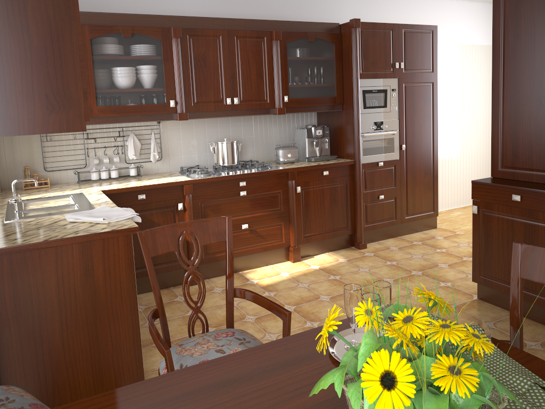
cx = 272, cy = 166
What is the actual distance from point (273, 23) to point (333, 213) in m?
1.72

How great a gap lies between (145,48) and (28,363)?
222 centimetres

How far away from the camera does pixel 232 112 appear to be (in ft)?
12.5

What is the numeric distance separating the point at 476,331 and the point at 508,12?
2633mm

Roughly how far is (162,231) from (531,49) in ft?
7.77

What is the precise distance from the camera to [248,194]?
378 cm

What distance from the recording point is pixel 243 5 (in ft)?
13.9

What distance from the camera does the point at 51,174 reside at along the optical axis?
3628 mm

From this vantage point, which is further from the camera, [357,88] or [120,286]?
[357,88]

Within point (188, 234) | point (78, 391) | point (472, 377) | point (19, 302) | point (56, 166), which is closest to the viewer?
point (472, 377)

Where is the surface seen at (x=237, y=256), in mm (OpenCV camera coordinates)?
(-285, 720, 3785)

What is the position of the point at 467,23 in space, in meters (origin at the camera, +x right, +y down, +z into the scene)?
(2.30, -1.70, 5.56)

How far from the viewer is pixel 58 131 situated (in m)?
1.98

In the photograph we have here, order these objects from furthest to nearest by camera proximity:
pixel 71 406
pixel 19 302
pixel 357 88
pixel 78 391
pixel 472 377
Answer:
pixel 357 88
pixel 78 391
pixel 19 302
pixel 71 406
pixel 472 377

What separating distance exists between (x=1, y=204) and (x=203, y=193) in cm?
134

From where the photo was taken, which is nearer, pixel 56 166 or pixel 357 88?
pixel 56 166

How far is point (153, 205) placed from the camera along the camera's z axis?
11.3 ft

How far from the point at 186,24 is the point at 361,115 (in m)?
1.72

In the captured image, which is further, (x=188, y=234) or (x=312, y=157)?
(x=312, y=157)

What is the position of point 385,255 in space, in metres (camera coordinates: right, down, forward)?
(0.98, 0.77, 4.06)

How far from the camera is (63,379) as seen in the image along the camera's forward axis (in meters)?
2.05

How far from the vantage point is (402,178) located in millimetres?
4535

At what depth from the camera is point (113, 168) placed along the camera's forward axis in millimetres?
3724
